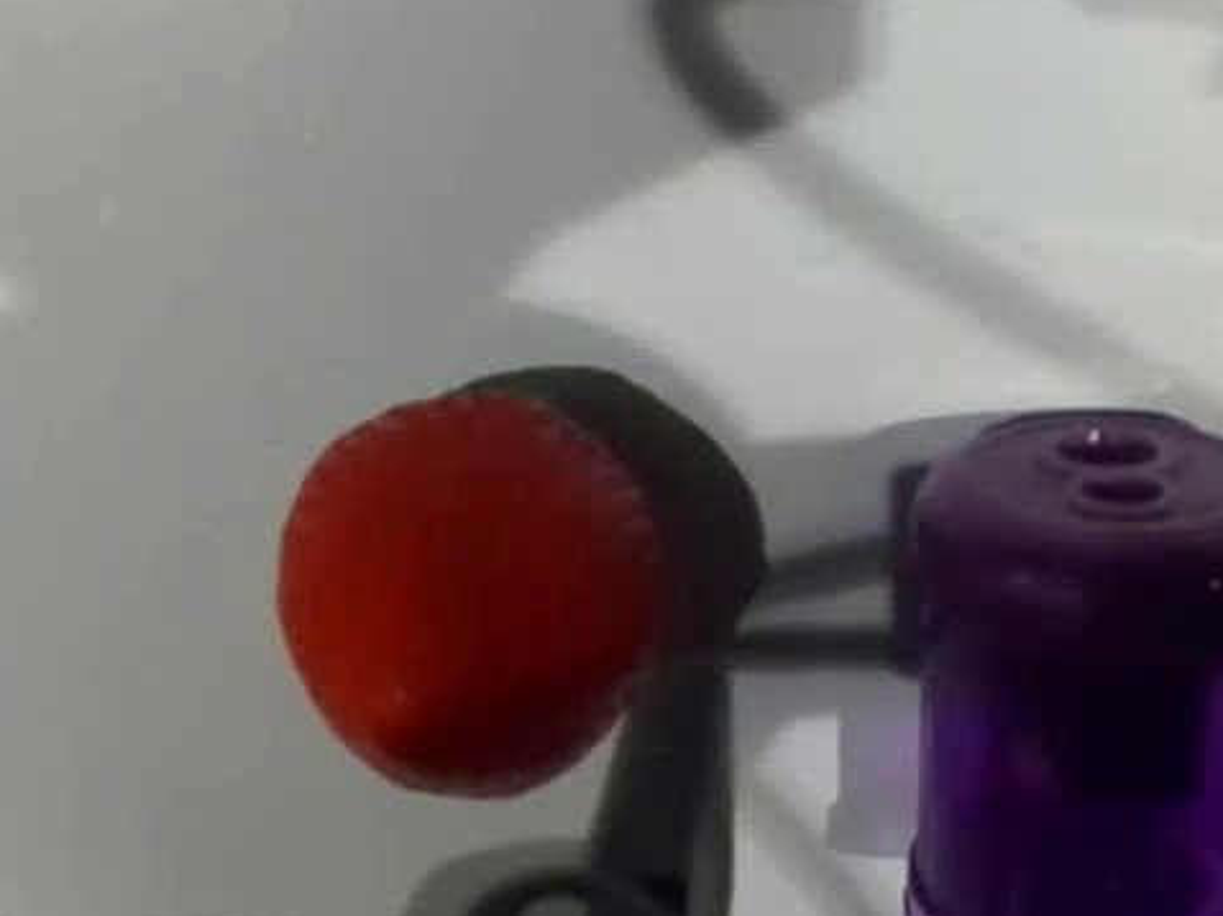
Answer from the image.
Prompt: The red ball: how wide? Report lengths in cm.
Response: Approx. 4.1 centimeters

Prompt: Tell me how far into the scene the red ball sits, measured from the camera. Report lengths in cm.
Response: Approx. 20.1 centimeters

